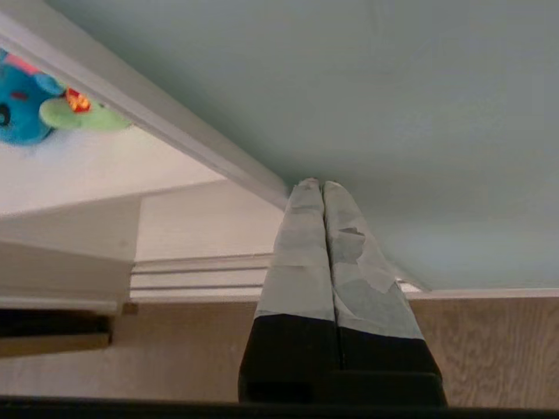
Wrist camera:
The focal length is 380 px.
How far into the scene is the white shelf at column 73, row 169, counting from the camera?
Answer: 20.5 inches.
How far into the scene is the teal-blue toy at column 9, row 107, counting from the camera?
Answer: 19.6 inches.
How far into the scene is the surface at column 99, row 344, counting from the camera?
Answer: 42.8 inches.
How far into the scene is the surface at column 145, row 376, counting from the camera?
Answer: 41.4 inches.
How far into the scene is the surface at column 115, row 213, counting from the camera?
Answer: 39.8 inches.
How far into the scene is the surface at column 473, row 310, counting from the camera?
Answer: 30.1 inches.
